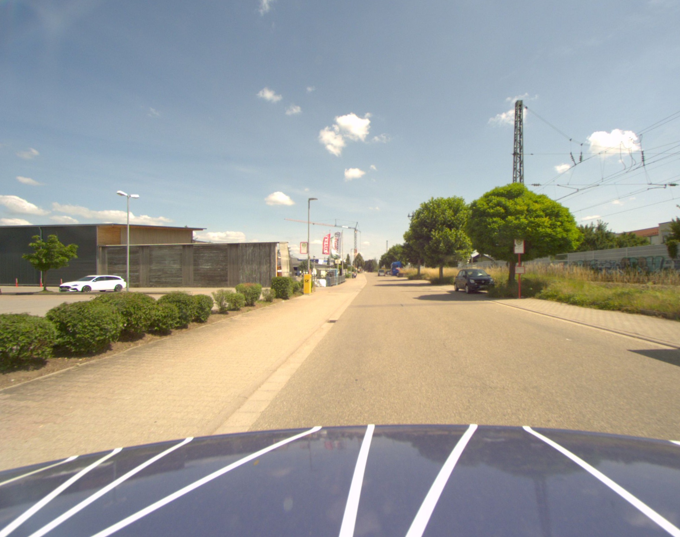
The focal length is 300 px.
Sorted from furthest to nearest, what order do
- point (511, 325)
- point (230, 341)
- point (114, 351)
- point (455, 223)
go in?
1. point (455, 223)
2. point (511, 325)
3. point (230, 341)
4. point (114, 351)

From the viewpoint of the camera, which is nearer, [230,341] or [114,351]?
[114,351]

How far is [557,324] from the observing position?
809 centimetres

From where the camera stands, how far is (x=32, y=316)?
11.9m

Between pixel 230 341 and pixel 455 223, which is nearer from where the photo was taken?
pixel 230 341

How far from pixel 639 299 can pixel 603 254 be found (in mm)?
32152

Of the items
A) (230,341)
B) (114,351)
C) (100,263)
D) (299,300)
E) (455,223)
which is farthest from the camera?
(100,263)

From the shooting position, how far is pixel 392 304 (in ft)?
49.8

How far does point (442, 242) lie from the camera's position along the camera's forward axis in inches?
1137

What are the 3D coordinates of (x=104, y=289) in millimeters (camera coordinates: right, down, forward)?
(-19787, 1851, 28191)

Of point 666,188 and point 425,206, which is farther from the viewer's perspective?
point 425,206

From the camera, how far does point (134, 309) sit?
6269 millimetres

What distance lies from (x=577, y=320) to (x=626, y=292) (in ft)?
13.7

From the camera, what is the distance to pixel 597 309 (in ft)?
31.8

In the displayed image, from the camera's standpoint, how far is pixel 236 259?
3481 cm

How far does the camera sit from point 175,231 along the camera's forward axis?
50.1m

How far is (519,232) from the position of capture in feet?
43.8

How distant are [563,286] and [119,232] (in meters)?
47.7

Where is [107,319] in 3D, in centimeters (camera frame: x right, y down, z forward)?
(-387, 87, 557)

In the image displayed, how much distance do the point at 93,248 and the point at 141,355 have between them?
136 ft

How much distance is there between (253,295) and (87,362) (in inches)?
268

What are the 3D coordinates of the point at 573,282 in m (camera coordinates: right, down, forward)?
(12.19, 0.75, 14.48)

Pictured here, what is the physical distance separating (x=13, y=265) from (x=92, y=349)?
51265 millimetres
